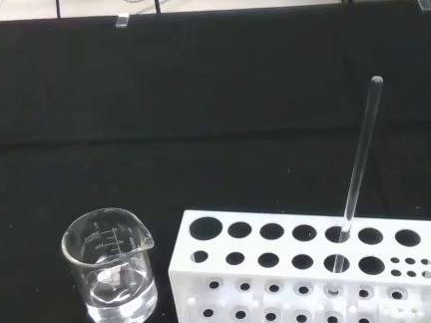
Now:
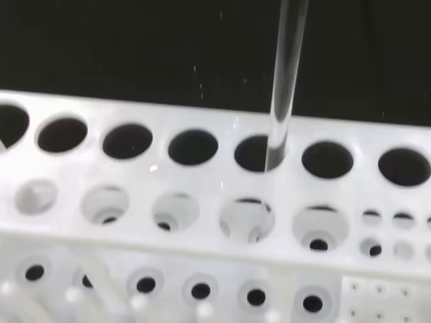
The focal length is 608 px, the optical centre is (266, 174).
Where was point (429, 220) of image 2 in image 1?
[421, 261]
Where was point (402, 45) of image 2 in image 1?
[398, 185]
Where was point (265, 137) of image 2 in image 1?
[339, 227]
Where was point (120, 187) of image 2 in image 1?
[273, 252]
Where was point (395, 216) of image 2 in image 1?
[405, 260]
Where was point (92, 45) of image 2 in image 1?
[216, 191]
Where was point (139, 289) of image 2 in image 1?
[267, 319]
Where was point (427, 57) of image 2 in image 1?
[413, 191]
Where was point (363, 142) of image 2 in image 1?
[386, 227]
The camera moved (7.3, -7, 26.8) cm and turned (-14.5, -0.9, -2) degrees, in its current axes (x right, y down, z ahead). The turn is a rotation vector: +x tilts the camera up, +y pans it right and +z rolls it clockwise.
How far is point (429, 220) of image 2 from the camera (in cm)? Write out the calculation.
Match in image 1: (421, 261)
Lens distortion: small
Without the rotation = (421, 261) rotated by (14.5, 0.9, 2) degrees = (430, 112)
Parallax in y = 112 - 220 = -108 px
Pixels from centre = 112 - 174 = -62 px
Depth = (focal length * move down - pixels from centre * move ahead) / parallax = (608 * (-7) - (-62) * 26.8) / (-108) = (-4256 - (-1661.6)) / (-108) = -2594.4 / (-108) = 24.0 cm
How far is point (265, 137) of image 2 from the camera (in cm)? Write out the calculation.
Match in image 1: (339, 227)
Lens distortion: small
Without the rotation = (339, 227) rotated by (14.5, 0.9, 2) degrees = (350, 75)
Parallax in x = 350 - 265 = 85 px
Pixels from centre = 350 - 266 = 84 px
Depth = (focal length * move right - pixels from centre * move ahead) / parallax = (608 * 7.3 - 84 * 26.8) / 85 = (4438.4 - 2251.2) / 85 = 2187.2 / 85 = 25.7 cm
